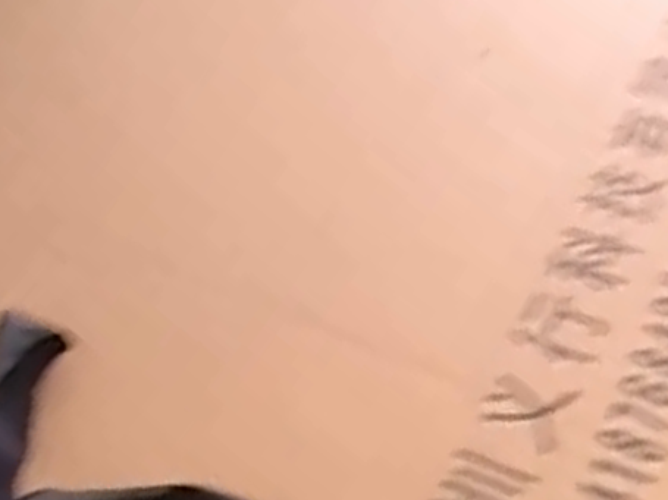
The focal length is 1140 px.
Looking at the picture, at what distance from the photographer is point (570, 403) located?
398 millimetres

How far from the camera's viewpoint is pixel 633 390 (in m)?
0.403

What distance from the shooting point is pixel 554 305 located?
0.428 meters

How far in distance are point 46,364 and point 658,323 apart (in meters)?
0.222

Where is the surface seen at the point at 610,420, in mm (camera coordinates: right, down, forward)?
(93, 58, 395)

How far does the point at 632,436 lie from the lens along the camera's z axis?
0.390 m

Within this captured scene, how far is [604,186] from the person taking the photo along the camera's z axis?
467mm

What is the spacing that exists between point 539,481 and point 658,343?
7.4 centimetres

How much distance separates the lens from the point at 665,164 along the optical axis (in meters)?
0.475

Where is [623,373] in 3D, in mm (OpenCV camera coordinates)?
(101, 43, 407)

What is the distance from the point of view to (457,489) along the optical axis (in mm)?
376

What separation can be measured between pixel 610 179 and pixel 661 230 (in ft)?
0.103

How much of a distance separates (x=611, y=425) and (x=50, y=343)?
0.197 meters

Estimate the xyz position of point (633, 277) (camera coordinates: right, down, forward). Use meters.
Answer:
(0.112, 0.011, 0.437)

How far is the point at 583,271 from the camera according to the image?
0.439 meters

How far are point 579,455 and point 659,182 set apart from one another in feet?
0.448

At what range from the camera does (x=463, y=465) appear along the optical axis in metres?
0.383

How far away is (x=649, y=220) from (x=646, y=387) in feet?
0.263
